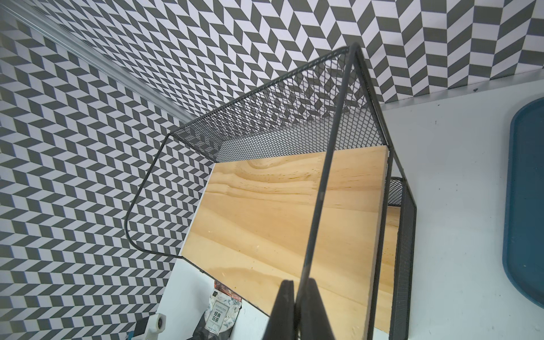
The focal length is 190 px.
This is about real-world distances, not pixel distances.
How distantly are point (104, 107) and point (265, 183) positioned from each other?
62.0 cm

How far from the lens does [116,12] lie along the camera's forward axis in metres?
0.396

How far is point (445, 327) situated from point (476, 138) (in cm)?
24.3

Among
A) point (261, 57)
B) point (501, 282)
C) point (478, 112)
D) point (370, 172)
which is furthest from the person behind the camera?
point (261, 57)

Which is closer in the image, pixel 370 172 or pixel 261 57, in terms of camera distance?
pixel 370 172

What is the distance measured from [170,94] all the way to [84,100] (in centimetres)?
21.3

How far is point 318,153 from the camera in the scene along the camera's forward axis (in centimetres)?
21.3

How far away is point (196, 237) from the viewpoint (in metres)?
0.280

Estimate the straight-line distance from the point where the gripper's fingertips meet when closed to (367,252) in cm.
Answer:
7.1

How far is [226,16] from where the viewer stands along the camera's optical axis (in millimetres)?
332

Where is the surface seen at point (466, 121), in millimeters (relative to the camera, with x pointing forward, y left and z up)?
(295, -290, 79)

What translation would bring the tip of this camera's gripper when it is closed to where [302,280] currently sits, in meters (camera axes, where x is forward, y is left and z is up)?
(-0.016, -0.004, 0.010)

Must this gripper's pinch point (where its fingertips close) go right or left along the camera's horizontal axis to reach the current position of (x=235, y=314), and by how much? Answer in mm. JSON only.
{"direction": "left", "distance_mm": 99}

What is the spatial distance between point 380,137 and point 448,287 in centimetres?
21.4

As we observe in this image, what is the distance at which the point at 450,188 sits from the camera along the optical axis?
0.271 metres

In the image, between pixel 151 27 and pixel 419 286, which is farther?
pixel 151 27

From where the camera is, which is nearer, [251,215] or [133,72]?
[251,215]

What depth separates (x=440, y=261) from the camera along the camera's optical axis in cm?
24.6

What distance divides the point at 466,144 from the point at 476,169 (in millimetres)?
41

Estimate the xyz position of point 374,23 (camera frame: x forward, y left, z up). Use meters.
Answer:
(0.274, -0.135, 0.205)

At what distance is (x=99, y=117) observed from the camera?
54.7cm

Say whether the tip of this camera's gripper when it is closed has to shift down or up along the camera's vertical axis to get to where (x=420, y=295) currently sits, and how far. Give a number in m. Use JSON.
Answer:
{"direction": "down", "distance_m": 0.093}

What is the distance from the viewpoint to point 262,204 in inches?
8.93

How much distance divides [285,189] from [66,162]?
648mm

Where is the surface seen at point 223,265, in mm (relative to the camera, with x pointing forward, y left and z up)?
(225, 67, -99)

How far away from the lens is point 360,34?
0.958ft

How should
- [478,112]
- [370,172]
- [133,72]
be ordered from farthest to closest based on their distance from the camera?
[133,72] → [478,112] → [370,172]
